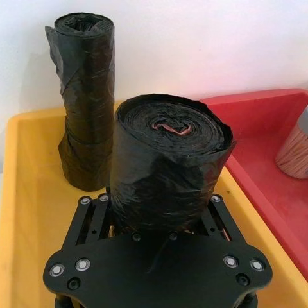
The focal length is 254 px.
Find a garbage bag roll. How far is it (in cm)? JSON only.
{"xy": [170, 161], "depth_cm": 9.4}
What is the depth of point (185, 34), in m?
0.256
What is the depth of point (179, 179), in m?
0.100
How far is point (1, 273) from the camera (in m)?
0.147
